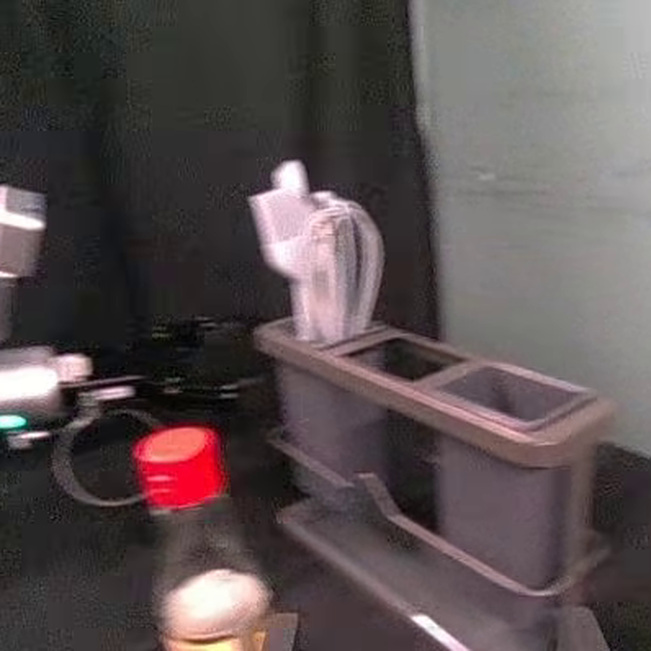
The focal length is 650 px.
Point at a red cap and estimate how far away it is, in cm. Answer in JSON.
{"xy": [182, 473], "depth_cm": 25.3}
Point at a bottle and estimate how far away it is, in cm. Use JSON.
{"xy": [211, 592], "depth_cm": 26.6}
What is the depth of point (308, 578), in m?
0.438
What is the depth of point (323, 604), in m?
0.414
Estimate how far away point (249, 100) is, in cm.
90.9
